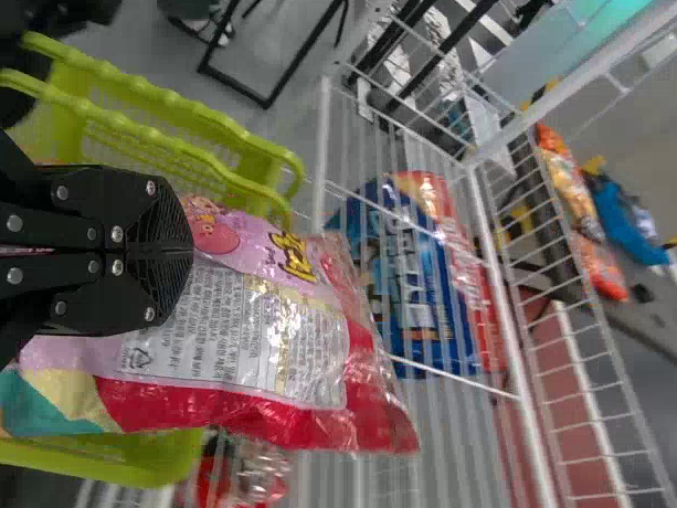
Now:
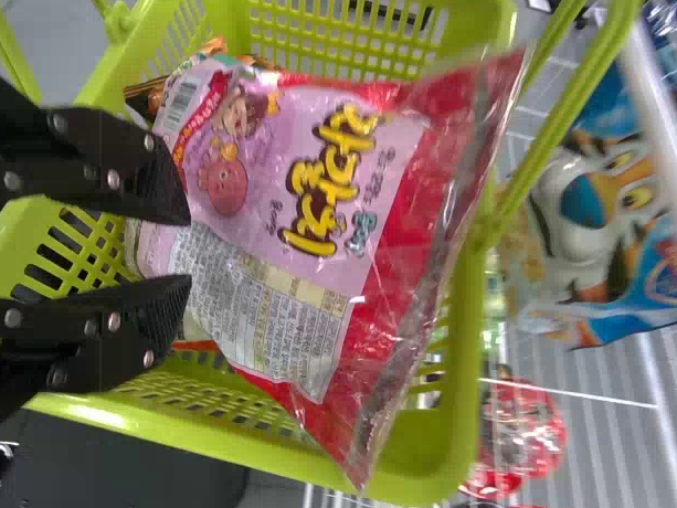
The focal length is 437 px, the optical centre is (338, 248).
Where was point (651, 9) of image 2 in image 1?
[371, 184]
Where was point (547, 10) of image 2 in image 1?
[370, 121]
